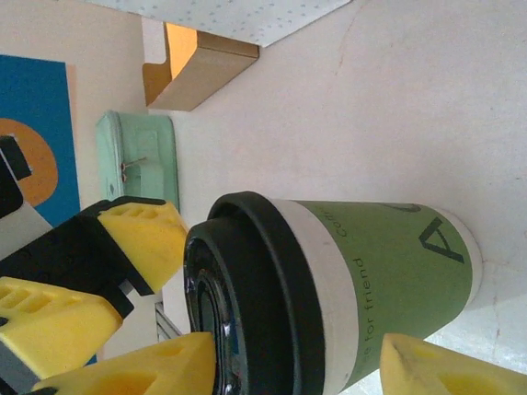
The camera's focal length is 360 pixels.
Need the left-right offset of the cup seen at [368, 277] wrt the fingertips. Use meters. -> About 0.024 meters to the right.
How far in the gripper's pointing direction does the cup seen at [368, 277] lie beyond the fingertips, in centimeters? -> Approximately 3.4 centimeters.
